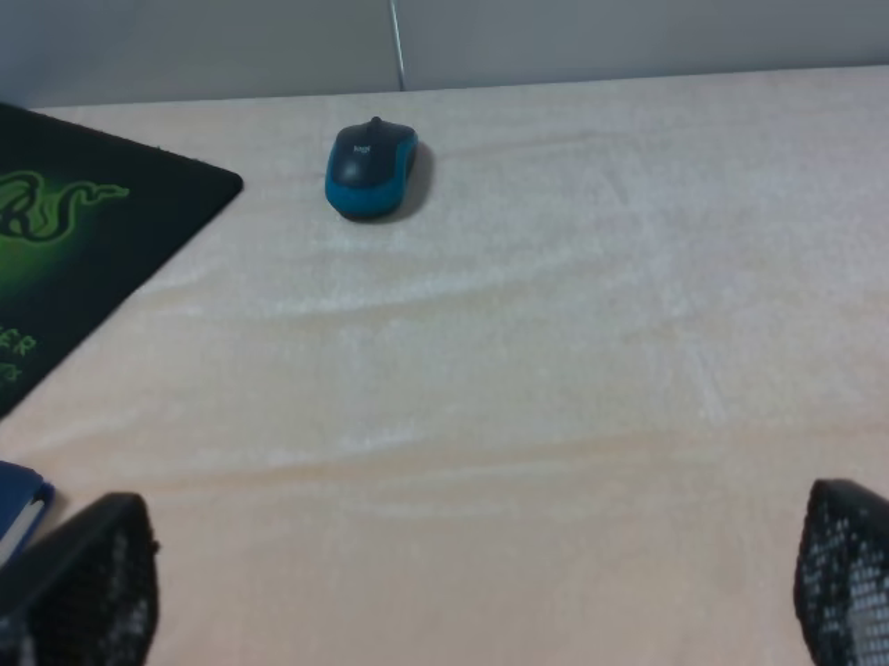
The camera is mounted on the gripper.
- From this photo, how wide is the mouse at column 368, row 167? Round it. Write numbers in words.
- Five centimetres.
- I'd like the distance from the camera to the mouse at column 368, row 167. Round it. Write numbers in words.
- Fifty-five centimetres.
